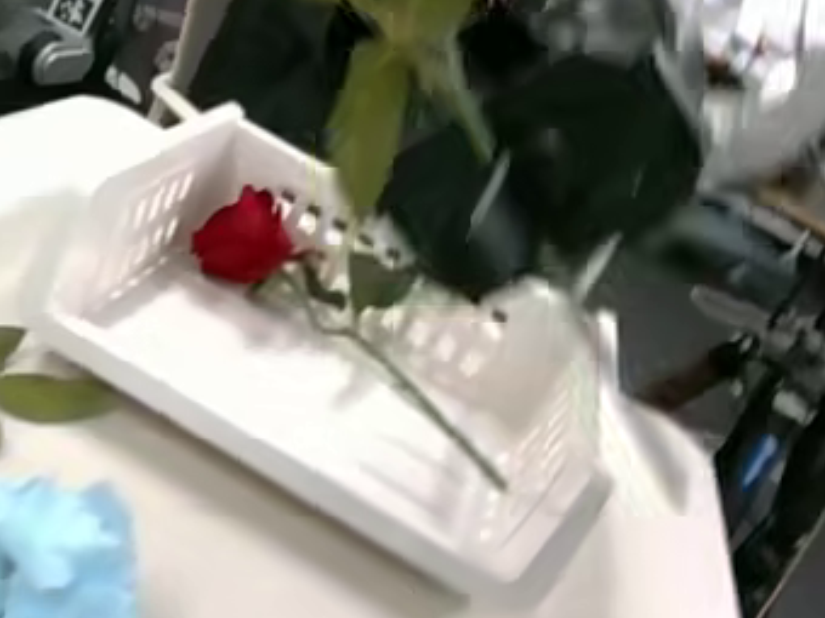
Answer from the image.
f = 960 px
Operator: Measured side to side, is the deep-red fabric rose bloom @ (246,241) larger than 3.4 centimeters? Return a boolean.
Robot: true
